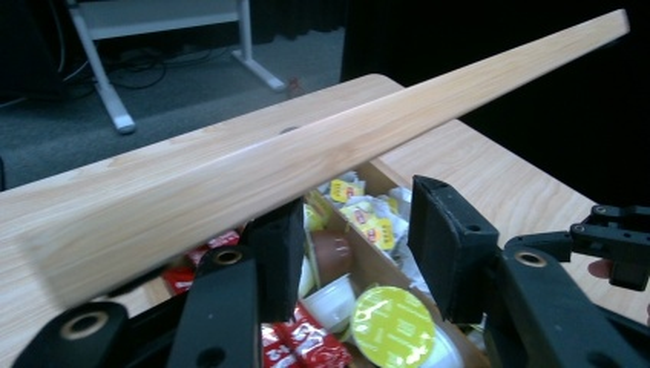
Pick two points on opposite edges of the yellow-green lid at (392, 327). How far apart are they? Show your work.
Real span ≈ 5.3 cm
Edge pixels: (351, 327), (434, 327)
Apparent span = 434 - 351 = 83 px
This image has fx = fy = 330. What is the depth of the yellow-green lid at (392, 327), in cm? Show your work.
Distance from the camera = focal length · real span / apparent span = 330 · 5.3 / 83 = 21.1 cm
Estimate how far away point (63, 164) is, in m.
1.275
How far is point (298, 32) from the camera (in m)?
2.338
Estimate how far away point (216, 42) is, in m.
2.085
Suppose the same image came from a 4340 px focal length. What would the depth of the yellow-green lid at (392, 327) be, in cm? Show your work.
Distance from the camera = focal length · real span / apparent span = 4340 · 5.3 / 83 = 277.1 cm
